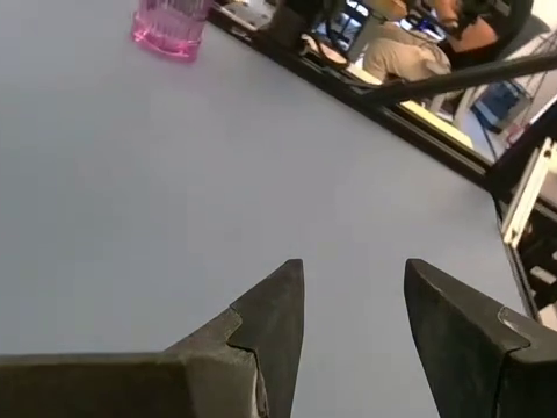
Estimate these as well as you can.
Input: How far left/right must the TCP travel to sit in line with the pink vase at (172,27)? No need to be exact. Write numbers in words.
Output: Left fourteen centimetres
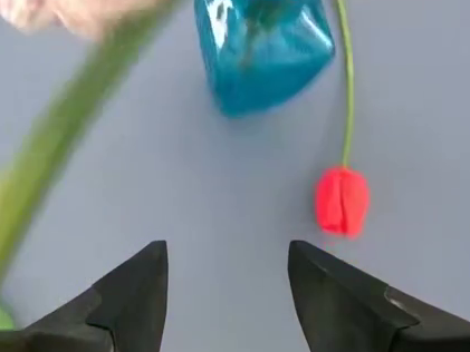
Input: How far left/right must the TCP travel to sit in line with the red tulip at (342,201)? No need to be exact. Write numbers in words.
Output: Right nine centimetres
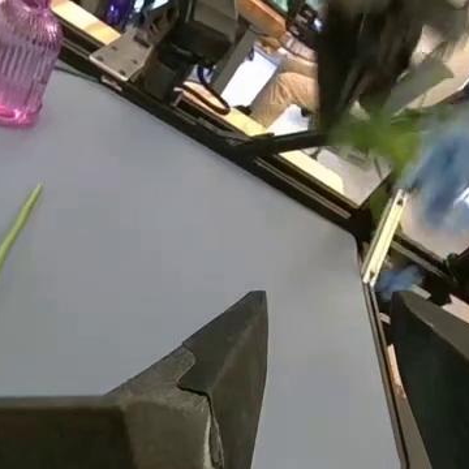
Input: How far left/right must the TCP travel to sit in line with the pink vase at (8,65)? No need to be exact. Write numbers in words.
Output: Left twenty-five centimetres
